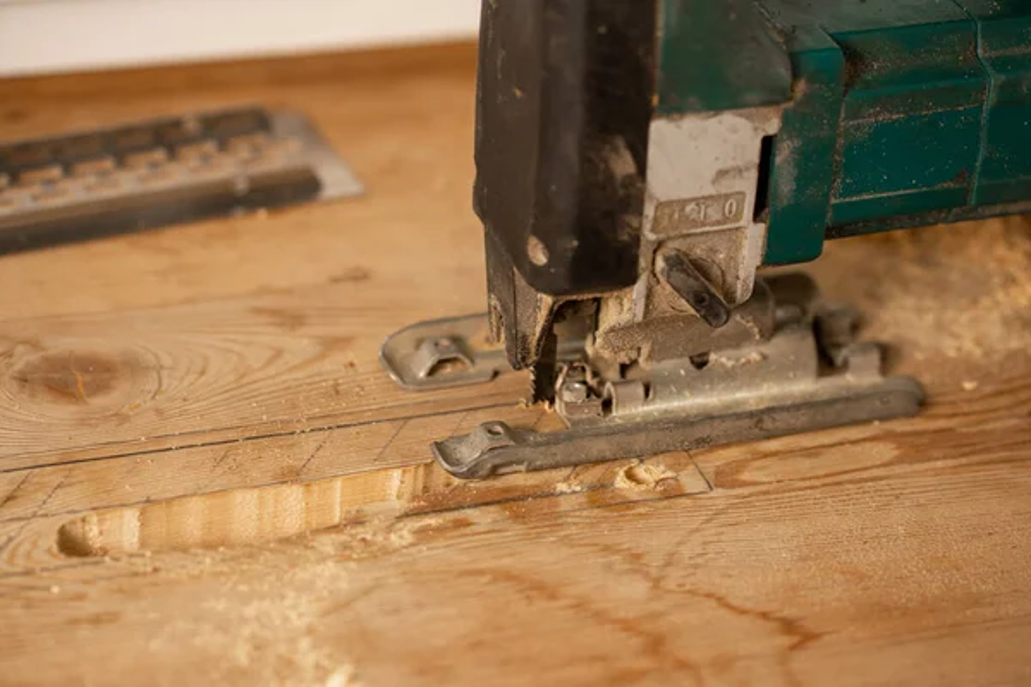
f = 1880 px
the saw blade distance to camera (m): 0.558
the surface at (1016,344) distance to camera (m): 0.610
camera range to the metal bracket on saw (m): 0.556
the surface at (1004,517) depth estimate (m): 0.534
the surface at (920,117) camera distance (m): 0.525
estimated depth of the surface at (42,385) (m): 0.573
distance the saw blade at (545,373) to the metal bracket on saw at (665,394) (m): 0.036
